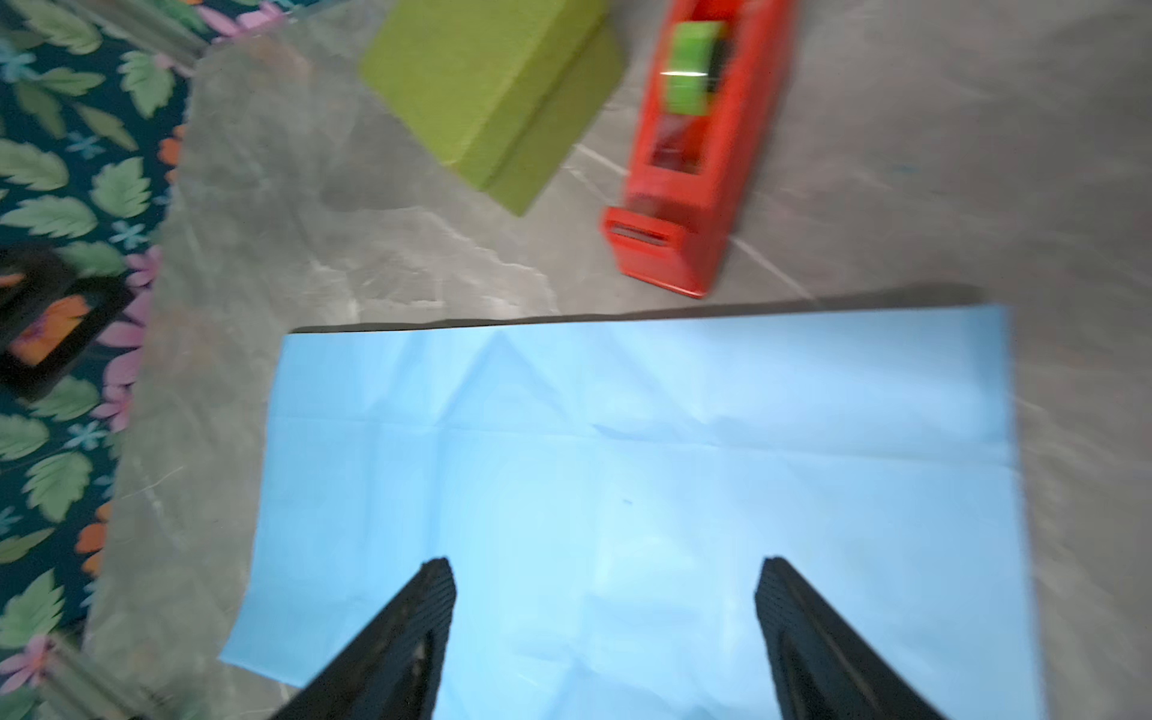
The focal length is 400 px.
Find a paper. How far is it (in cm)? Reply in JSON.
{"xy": [605, 461], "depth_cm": 26.2}
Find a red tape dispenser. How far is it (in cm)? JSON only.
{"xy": [726, 41], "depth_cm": 19.2}
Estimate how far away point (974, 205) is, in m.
0.206
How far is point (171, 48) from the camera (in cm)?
56.2
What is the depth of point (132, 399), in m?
0.500
